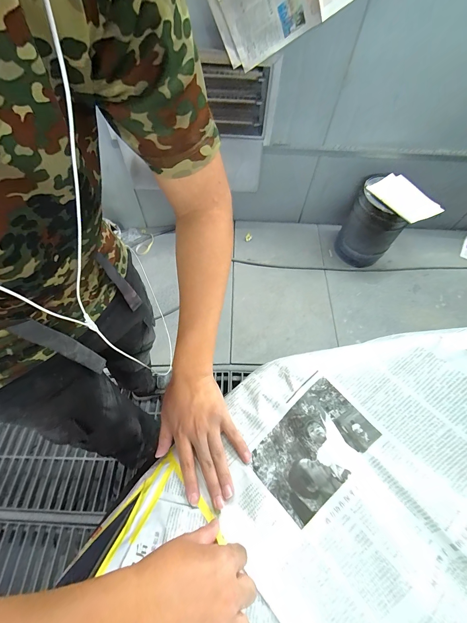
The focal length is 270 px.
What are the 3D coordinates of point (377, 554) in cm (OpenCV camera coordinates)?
(16.3, 27.5, 30.3)

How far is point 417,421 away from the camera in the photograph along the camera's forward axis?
1.111ft

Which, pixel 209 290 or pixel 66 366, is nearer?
pixel 209 290

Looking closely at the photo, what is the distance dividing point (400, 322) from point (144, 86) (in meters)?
1.41

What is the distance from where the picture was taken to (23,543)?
0.95 meters

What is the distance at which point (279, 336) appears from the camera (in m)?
1.21

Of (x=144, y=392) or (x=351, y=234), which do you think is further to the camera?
(x=351, y=234)

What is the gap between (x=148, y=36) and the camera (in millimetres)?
203

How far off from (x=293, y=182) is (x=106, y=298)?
1239mm

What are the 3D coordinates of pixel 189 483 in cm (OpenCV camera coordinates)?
(-5.9, 23.2, 36.1)

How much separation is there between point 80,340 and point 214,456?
32.2cm

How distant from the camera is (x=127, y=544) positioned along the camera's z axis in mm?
343

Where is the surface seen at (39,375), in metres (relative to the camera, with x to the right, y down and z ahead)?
(-0.331, 0.109, 0.457)

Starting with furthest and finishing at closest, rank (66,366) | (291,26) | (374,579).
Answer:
1. (291,26)
2. (66,366)
3. (374,579)

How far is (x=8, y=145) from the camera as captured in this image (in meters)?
0.19

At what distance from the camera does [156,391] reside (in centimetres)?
108.2

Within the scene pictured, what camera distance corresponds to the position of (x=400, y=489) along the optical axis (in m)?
0.33

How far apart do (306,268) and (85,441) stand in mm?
1224

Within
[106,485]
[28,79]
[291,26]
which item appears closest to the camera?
[28,79]

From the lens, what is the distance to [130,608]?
0.21 m

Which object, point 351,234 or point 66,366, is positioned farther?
point 351,234

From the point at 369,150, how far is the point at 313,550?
144.8 centimetres

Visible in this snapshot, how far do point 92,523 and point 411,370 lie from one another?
116.4 cm
